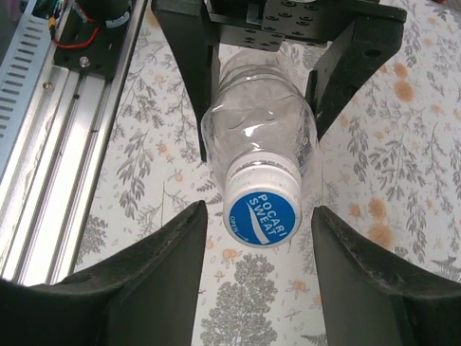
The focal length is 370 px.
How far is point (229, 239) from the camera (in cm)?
45.3
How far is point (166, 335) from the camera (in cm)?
9.0
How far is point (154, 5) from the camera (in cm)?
15.4
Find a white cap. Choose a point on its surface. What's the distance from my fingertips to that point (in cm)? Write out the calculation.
Where the fingertips would meet: at (258, 213), depth ≈ 14.9 cm
White cap: at (262, 204), depth ≈ 13.4 cm
Forward = object depth − fingertip depth = 13.4 − 14.9 = -1.5 cm
Right of the fingertips ≈ 0.2 cm
Down from the fingertips ≈ -0.5 cm
Distance = √(forward² + right² + down²) = √((-1.5)² + 0.2² + (-0.5)²) = 1.6 cm
